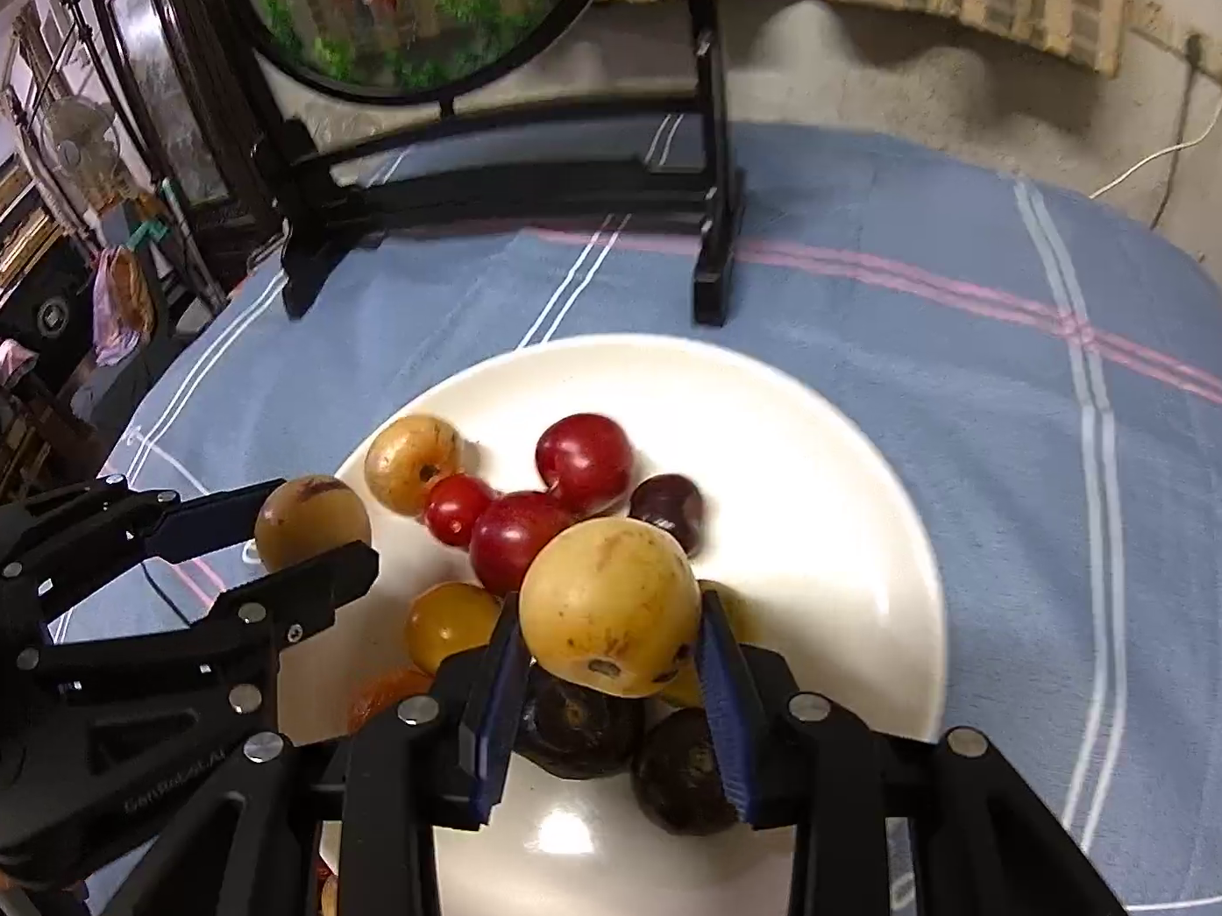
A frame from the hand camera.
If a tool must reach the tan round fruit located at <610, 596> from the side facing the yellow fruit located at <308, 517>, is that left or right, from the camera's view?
Left.
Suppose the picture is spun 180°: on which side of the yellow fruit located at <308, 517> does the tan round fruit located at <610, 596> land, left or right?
Left.
